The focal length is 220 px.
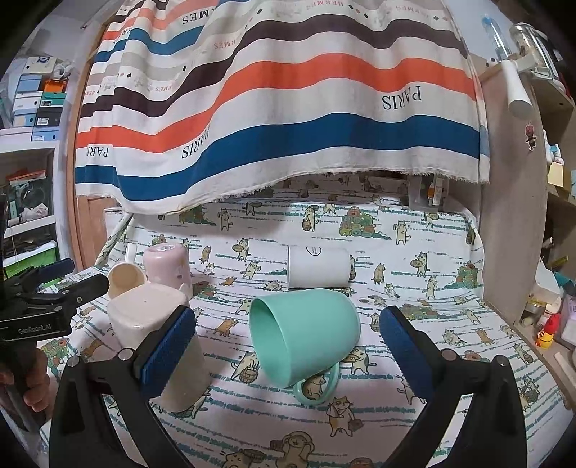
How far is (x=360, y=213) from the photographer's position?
17.15 inches

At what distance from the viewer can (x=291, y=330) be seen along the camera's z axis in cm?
16.4

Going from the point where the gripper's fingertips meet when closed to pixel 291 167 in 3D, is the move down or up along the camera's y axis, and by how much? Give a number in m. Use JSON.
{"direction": "up", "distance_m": 0.185}

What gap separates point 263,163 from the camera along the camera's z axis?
1.208 feet

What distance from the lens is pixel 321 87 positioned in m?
0.339

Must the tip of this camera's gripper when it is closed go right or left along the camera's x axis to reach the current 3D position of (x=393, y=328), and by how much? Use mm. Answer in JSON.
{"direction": "right", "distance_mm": 48}

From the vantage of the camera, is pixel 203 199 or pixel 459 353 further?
pixel 203 199

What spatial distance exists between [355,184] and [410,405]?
532 mm

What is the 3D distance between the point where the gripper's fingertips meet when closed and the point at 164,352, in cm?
7.8

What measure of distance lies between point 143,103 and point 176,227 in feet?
1.309

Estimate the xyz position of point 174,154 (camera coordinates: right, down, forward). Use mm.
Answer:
(-286, -222, 468)

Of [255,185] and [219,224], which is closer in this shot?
[255,185]

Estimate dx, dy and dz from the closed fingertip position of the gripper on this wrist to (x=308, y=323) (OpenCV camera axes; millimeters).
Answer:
(15, 30, 45)

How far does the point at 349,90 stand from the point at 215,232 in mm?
424

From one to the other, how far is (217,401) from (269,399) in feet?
0.166

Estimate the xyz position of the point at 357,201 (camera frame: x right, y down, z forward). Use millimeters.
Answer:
(158, -95, 486)

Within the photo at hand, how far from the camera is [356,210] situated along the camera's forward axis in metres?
0.437

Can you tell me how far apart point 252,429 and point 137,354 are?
0.458 feet

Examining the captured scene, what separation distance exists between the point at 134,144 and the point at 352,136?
1.760 feet

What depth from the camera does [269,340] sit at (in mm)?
229

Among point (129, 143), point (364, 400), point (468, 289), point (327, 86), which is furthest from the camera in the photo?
point (129, 143)

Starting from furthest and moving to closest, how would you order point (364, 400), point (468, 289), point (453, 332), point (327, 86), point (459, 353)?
point (468, 289), point (327, 86), point (453, 332), point (459, 353), point (364, 400)

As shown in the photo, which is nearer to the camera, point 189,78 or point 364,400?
point 364,400

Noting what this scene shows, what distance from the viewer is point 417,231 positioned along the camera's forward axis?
411 millimetres

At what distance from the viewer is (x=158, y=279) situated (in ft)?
1.003

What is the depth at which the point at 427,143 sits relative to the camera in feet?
1.062

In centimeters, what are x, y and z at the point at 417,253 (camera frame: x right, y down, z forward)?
(27.1, 2.2, 40.9)
